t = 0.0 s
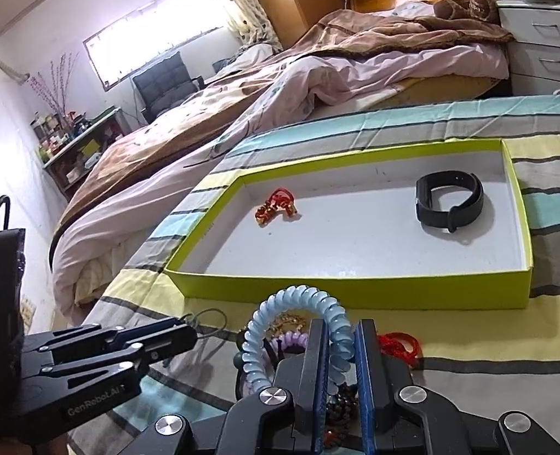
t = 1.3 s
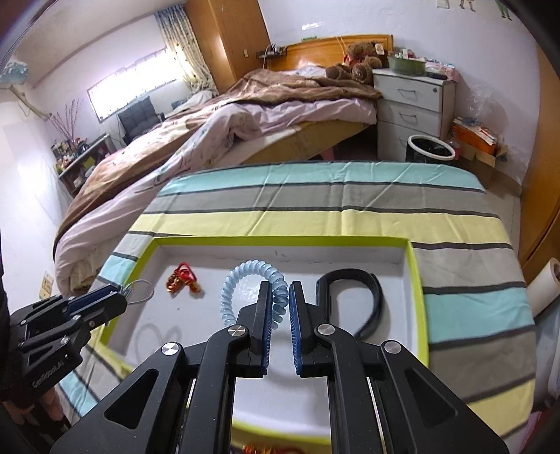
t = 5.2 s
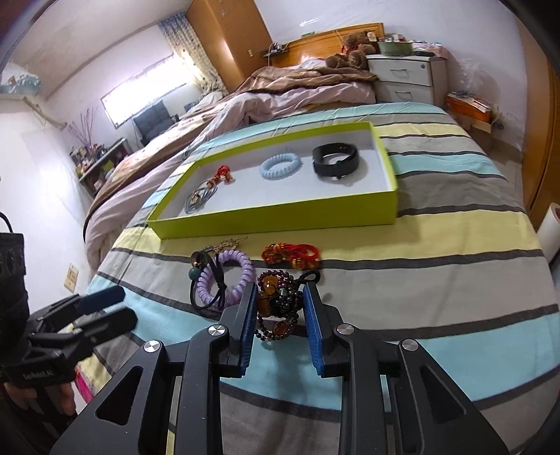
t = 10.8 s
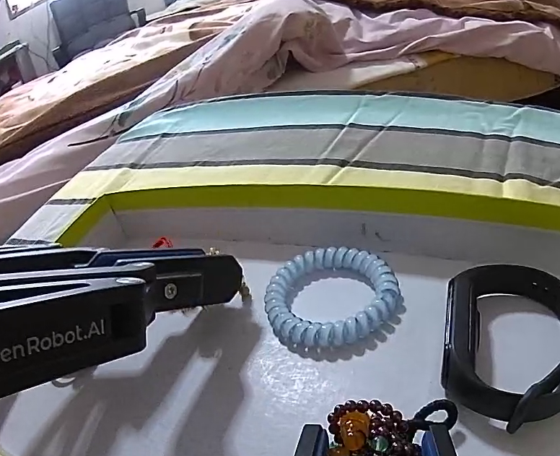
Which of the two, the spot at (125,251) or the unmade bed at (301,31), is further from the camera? the unmade bed at (301,31)
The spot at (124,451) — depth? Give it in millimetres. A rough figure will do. ~146 millimeters
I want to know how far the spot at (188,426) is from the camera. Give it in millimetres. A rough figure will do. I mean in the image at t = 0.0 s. ~68 millimeters
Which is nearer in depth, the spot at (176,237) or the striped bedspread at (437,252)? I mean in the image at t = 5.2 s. the striped bedspread at (437,252)
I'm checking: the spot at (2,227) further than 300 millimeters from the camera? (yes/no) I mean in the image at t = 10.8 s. yes
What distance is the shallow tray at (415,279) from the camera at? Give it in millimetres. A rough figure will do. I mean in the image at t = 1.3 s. ~133 millimeters
